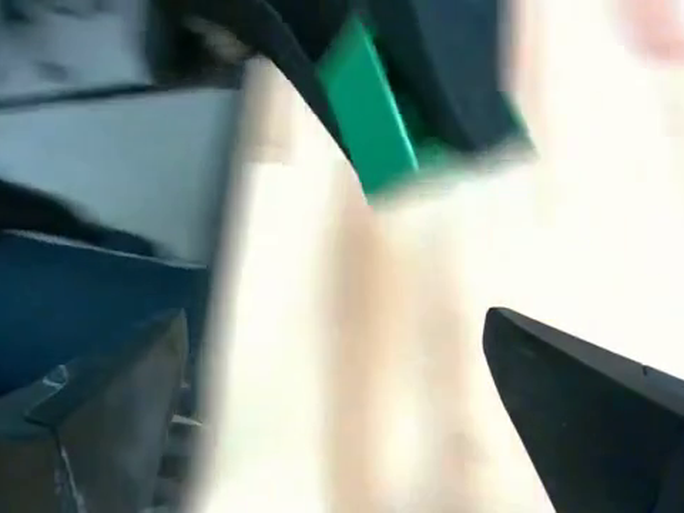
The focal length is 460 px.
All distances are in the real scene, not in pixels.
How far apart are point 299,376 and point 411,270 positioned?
83 mm

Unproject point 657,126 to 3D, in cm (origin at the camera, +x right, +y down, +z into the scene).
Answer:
(16.9, -7.0, 26.2)

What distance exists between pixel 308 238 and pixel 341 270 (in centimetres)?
3.0

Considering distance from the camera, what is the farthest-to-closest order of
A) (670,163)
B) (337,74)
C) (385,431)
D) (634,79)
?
(634,79) > (670,163) > (385,431) > (337,74)

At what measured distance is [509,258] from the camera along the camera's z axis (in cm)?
25.0

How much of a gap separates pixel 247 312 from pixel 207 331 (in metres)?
0.027

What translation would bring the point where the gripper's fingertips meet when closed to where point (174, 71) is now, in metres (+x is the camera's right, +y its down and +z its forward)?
(-0.058, -0.080, 0.042)

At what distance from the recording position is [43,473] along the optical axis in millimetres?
52

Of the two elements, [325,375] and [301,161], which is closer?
[325,375]

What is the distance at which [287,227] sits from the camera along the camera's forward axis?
286 millimetres

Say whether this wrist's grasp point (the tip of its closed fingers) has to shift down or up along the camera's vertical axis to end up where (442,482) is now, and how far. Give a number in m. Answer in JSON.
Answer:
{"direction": "down", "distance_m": 0.085}

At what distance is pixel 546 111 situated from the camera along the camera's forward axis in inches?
11.05

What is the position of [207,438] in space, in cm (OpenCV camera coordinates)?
(-7.1, 9.6, 23.9)

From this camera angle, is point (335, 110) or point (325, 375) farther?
point (325, 375)

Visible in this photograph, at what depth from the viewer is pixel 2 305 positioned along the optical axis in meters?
0.343

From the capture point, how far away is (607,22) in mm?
297

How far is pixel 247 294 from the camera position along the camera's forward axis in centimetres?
27.3

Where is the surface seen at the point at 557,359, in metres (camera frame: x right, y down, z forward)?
(0.038, 0.018, 0.086)

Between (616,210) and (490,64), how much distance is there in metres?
0.197

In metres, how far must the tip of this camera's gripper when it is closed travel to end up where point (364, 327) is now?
0.143

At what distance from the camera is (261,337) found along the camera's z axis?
261 mm

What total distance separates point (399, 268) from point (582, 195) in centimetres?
10.3

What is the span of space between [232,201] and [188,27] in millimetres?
167

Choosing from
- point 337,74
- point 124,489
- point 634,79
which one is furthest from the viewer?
point 634,79

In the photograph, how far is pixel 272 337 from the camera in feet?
0.850

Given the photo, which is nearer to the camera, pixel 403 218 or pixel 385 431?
pixel 385 431

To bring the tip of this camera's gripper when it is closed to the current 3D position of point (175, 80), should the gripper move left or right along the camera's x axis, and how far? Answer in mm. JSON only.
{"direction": "left", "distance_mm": 59}
